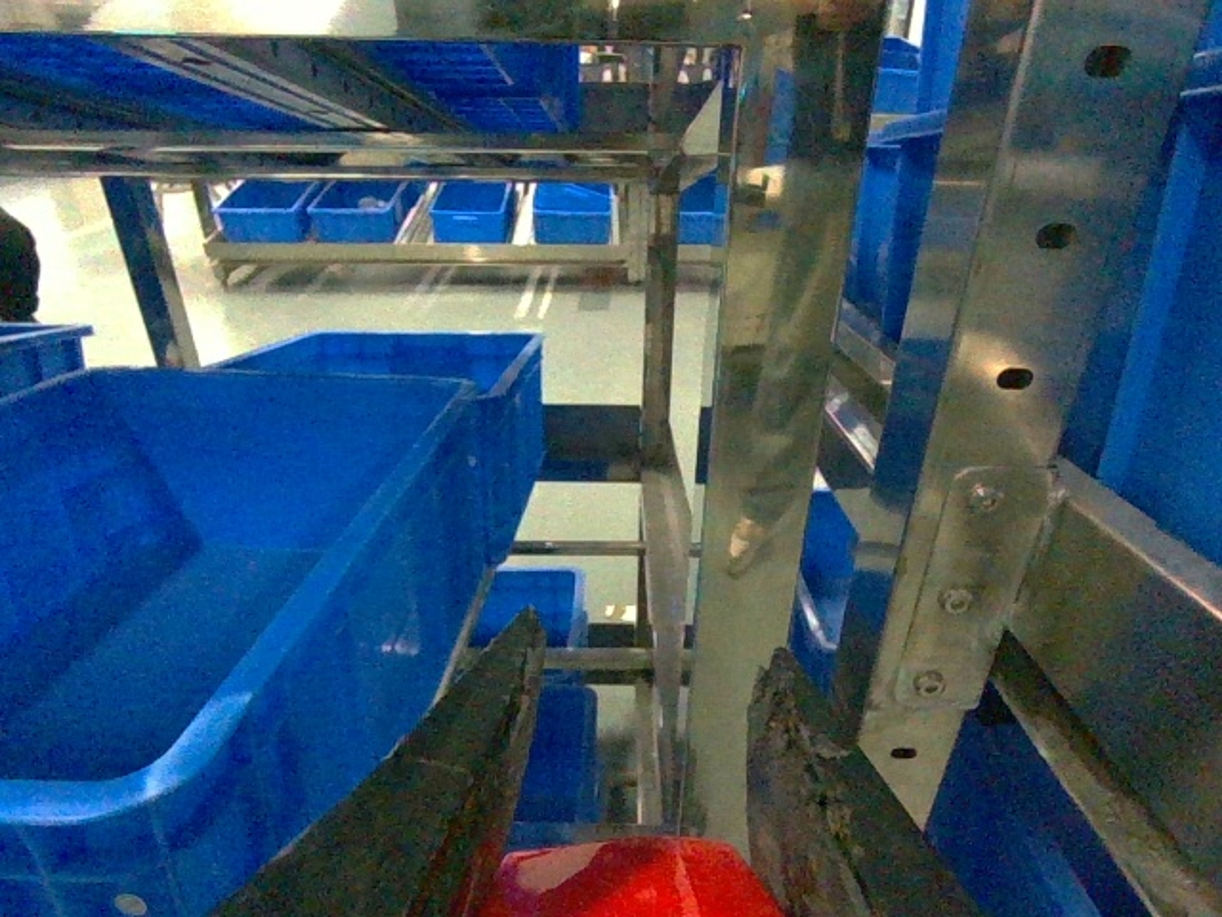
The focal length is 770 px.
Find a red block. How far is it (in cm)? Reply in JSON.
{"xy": [631, 881], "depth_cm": 7.8}
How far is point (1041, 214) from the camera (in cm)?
23.5
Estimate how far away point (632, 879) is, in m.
0.078
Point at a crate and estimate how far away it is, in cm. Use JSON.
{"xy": [193, 575], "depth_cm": 62.1}
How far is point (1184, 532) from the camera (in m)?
0.260
